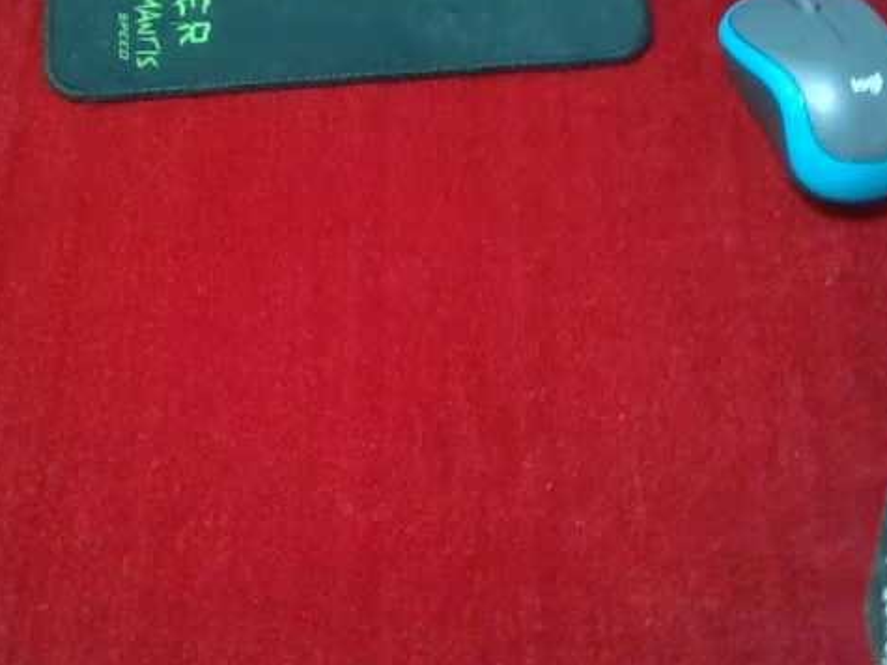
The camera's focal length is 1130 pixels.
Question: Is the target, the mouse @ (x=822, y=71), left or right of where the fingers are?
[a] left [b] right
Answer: b

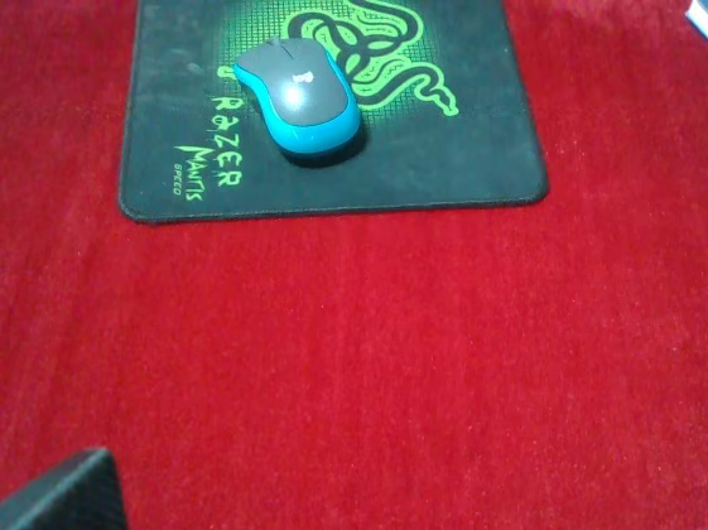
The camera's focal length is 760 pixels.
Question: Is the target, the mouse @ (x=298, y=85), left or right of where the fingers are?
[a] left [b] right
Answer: a

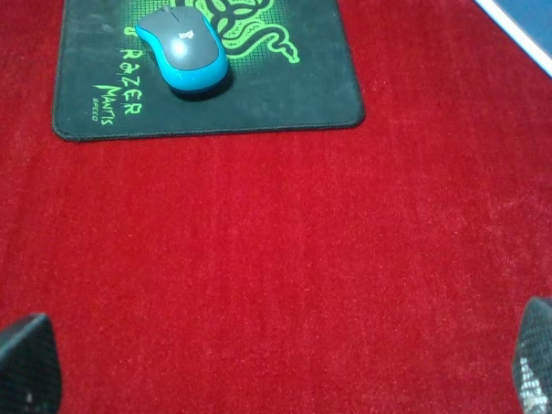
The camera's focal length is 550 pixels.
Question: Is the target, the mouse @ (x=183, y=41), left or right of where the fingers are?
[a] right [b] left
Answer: b

